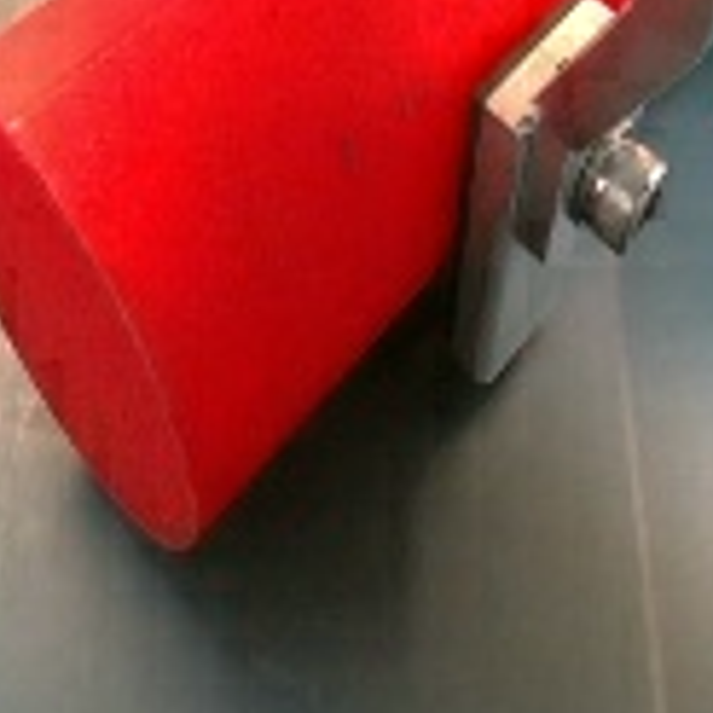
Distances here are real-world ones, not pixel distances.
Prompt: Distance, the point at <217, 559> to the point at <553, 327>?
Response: Approx. 61 mm

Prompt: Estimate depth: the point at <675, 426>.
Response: Approx. 141 mm

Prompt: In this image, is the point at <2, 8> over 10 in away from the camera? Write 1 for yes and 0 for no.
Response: 0

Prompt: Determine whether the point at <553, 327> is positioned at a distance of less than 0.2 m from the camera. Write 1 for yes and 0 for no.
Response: 1

